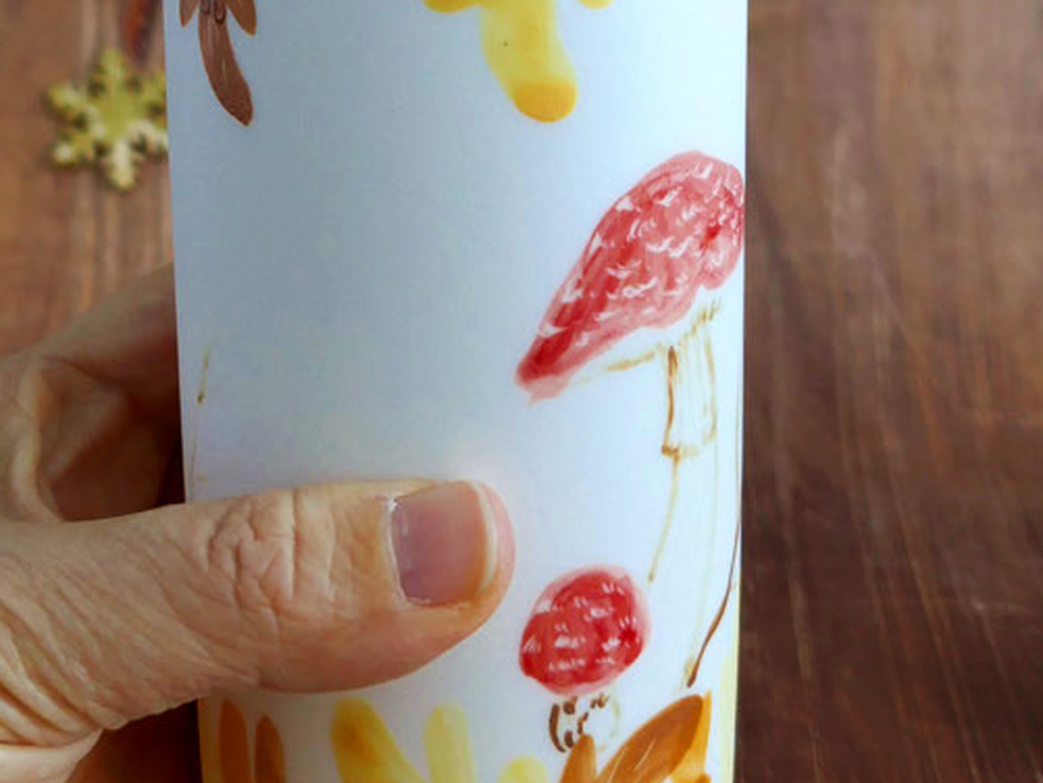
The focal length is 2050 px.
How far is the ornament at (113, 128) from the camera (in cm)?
39.2
